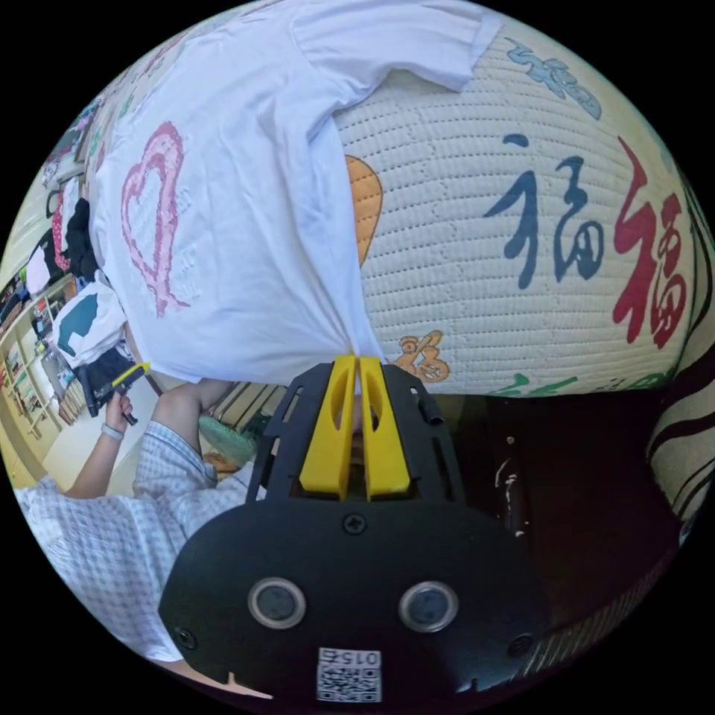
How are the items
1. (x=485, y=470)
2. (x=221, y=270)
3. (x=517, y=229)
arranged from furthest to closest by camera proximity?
(x=485, y=470)
(x=221, y=270)
(x=517, y=229)

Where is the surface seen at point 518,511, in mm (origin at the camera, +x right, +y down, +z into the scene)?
(169, 153, 145)

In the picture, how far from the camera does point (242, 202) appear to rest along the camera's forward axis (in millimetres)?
117

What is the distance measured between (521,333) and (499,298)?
3.2cm

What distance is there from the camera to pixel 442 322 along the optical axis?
0.442ft

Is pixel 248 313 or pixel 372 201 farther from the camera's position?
pixel 248 313

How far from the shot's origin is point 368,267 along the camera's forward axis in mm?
127

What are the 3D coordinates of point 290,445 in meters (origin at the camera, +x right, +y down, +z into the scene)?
(-0.023, 0.029, 0.071)

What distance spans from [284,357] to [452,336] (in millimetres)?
160

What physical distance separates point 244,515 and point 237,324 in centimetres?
20.0

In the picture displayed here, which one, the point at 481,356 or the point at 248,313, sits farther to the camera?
the point at 248,313

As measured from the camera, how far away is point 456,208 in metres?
0.09

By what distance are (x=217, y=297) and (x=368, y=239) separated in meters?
0.17

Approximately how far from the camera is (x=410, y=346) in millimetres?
155

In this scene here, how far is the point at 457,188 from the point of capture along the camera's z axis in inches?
3.33

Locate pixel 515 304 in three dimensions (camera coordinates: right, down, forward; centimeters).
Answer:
(10.3, -3.8, 10.9)

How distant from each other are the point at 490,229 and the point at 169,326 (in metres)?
0.40

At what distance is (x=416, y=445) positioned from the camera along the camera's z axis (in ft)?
0.23

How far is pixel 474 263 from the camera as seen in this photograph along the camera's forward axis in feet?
0.35

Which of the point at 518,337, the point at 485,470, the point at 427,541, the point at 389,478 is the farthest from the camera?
the point at 485,470

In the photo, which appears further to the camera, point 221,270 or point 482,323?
point 221,270

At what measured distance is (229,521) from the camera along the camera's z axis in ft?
0.14

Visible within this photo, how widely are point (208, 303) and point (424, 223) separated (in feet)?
0.72
